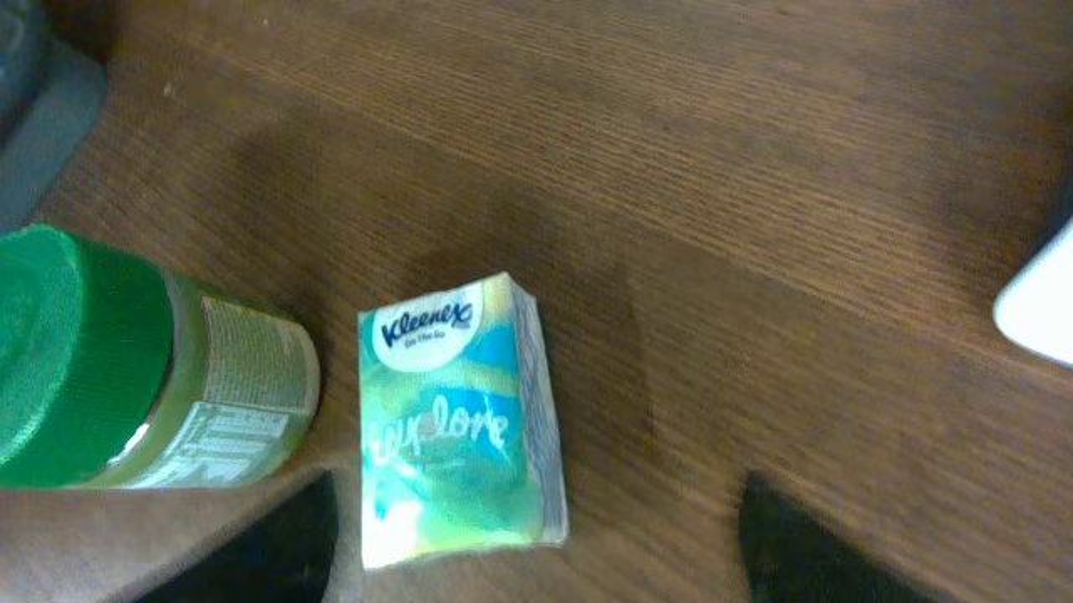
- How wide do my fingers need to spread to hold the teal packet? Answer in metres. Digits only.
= 0.05
